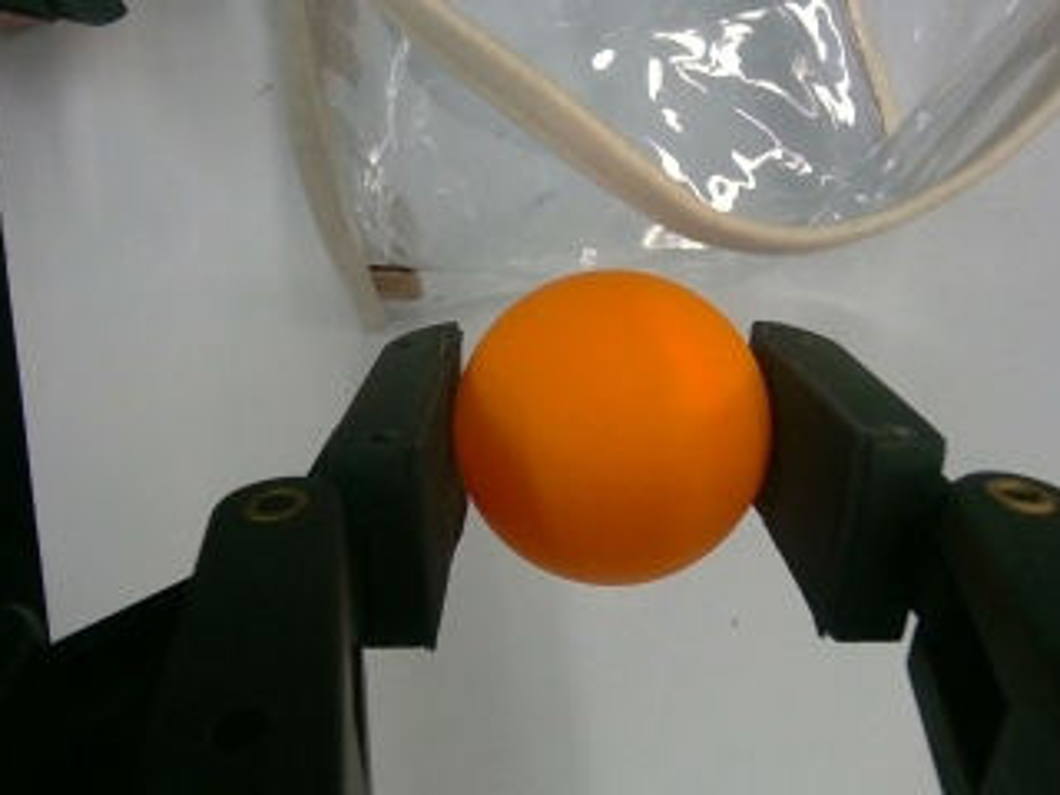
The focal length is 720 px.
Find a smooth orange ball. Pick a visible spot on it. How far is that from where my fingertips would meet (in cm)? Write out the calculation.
Where the fingertips would meet: at (612, 439), depth ≈ 11.2 cm
Smooth orange ball: at (611, 412), depth ≈ 8.8 cm
Forward = object depth − fingertip depth = 8.8 − 11.2 = -2.4 cm
Right of the fingertips ≈ -0.2 cm
Down from the fingertips ≈ -0.5 cm
Straight-line distance = √(forward² + right² + down²) = √((-2.4)² + (-0.2)² + (-0.5)²) = 2.5 cm
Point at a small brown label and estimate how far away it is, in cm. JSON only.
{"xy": [392, 276], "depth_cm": 27.0}
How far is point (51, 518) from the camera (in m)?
0.317
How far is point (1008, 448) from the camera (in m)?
0.305
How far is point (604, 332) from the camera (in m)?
0.093
